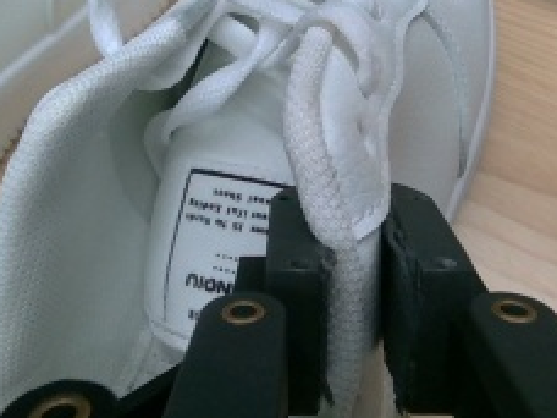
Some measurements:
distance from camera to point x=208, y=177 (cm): 11.7
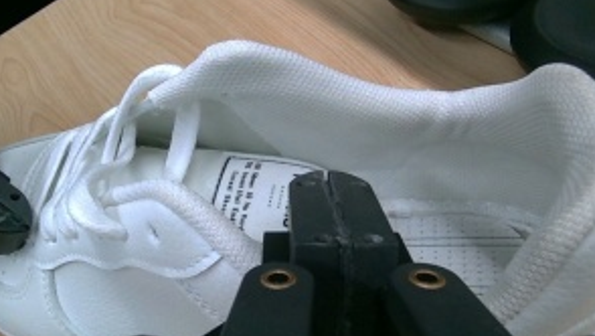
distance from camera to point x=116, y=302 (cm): 15.1
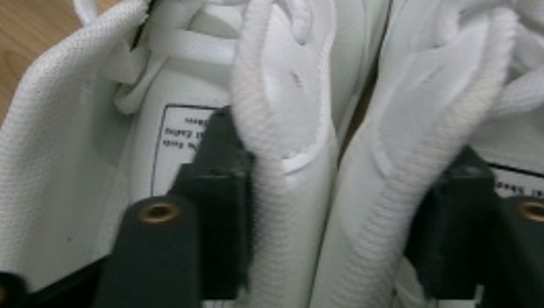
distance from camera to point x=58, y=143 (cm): 10.2
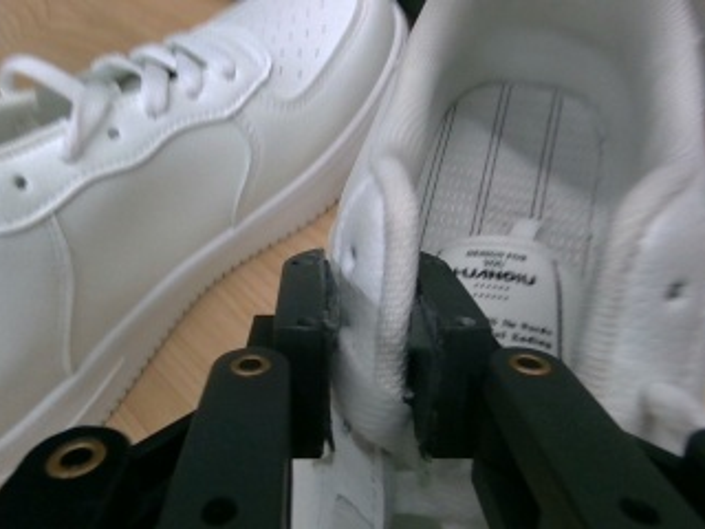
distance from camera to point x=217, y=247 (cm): 19.0
